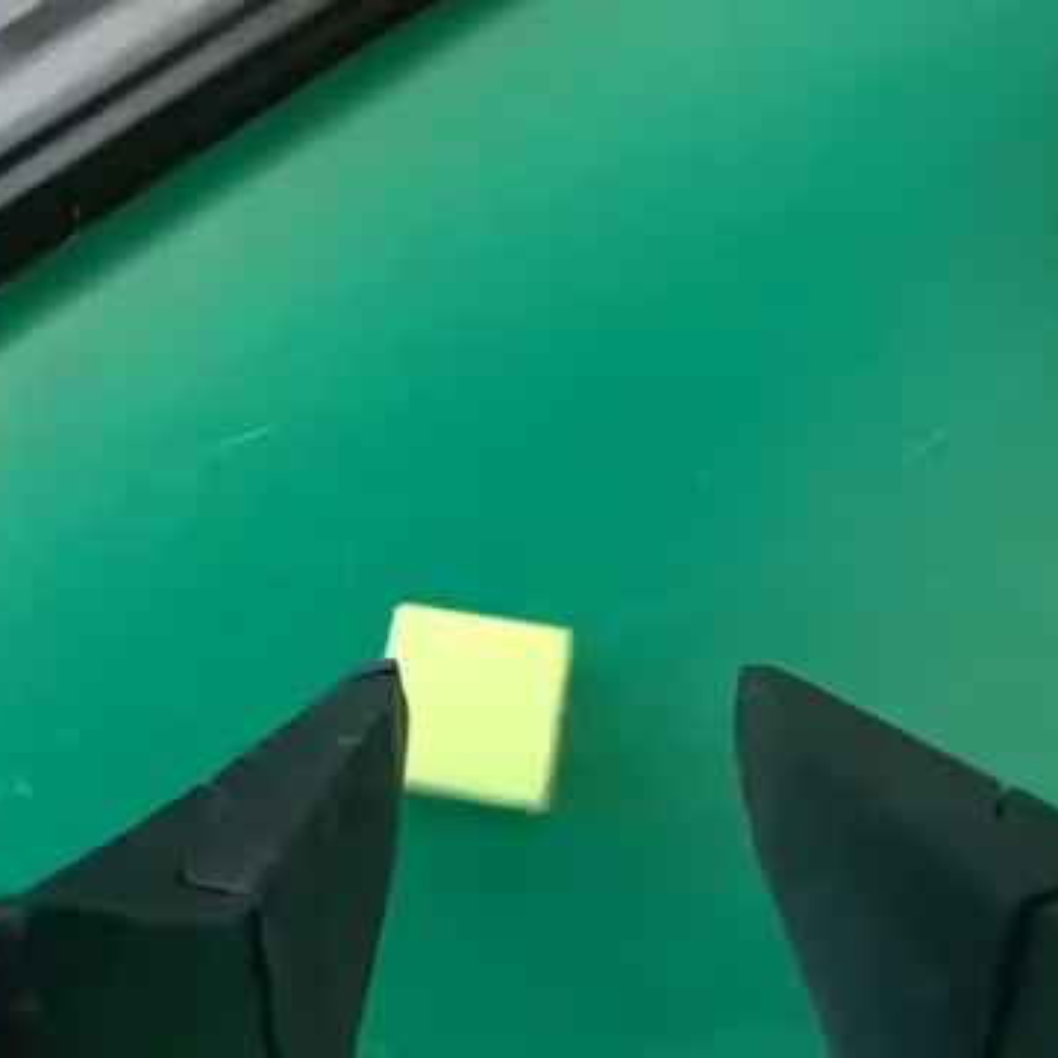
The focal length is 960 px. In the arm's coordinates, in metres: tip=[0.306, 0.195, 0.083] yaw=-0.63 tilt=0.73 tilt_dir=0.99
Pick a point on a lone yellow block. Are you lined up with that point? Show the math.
Lone yellow block: at (480, 706)
Where the gripper would land if lowered vertically: (564, 769)
Gap right in the picture ≈ -0.014 m
Gap up in the picture ≈ 0.009 m
Picture right, in the arm's axes = (cos(yaw), sin(yaw)) = (cos(-0.63), sin(-0.63)) = (0.808, -0.589)
Picture up, in the arm's axes = (-sin(yaw), cos(yaw)) = (0.589, 0.808)
Move = gap right × picture right + gap up × picture up = -0.014 × (0.808, -0.589) + 0.009 × (0.589, 0.808) = (-0.006, 0.016) m
Target = tip + move = (0.306, 0.195) + (-0.006, 0.016) = (0.300, 0.211) m
Distance to move = √((-0.006)² + 0.016²) = 0.017 m
Lined up (within 0.02 m)? 0.017 < 0.02, so yes
